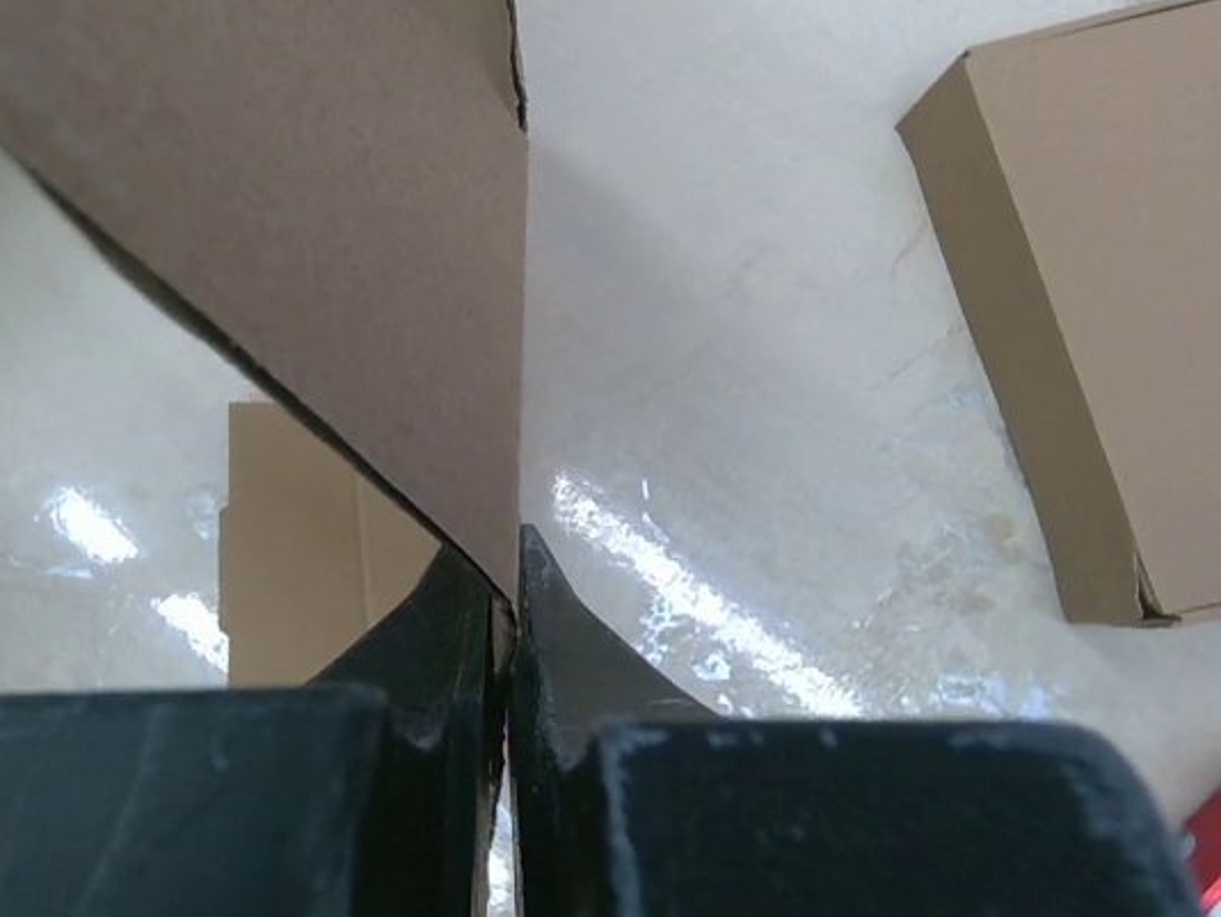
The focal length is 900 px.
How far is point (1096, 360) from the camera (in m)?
0.371
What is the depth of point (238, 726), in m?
0.033
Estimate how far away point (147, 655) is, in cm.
43.3
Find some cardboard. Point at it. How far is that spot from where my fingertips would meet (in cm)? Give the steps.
Where the fingertips would meet: pixel (498, 534), depth ≈ 14.9 cm
Cardboard: pixel (1066, 142), depth ≈ 38.9 cm
Ahead = object depth - fingertip depth = 38.9 - 14.9 = 24.0 cm
Right of the fingertips ≈ 24.6 cm
Down from the fingertips ≈ -14.1 cm
Distance = √(ahead² + right² + down²) = √(24.0² + 24.6² + (-14.1)²) = 37.1 cm
